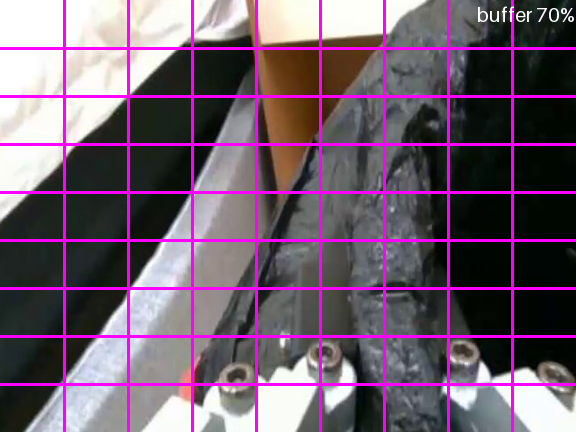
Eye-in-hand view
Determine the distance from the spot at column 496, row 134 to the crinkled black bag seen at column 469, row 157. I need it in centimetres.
1.7 cm.
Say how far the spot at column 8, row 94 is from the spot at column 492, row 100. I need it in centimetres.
34.5 cm.
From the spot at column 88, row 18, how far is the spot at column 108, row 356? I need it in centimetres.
23.6 cm.
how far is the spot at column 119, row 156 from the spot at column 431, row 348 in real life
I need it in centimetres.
49.6 cm.
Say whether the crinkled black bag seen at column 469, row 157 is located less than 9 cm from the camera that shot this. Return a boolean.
False
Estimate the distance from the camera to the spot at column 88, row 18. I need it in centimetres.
41.2 cm.
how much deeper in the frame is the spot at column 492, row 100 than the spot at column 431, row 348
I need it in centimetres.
4.8 cm.
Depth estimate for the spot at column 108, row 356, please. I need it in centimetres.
43.6 cm.
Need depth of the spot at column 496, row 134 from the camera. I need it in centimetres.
14.7 cm.
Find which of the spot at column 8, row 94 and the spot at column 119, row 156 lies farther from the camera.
The spot at column 119, row 156.
